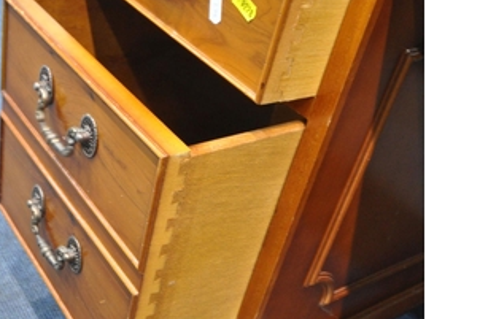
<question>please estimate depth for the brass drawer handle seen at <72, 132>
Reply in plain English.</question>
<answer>98.8 centimetres from the camera.</answer>
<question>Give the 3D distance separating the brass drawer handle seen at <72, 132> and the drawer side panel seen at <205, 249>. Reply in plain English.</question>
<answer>Roughly 17.7 centimetres in a straight line.</answer>
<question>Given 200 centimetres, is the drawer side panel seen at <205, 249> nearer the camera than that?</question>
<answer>yes</answer>
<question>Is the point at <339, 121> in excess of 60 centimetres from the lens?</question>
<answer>yes</answer>
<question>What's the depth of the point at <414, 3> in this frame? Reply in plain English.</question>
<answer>The depth is 90.2 centimetres.</answer>
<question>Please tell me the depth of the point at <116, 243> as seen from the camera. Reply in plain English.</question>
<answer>I'd estimate 96.9 centimetres.</answer>
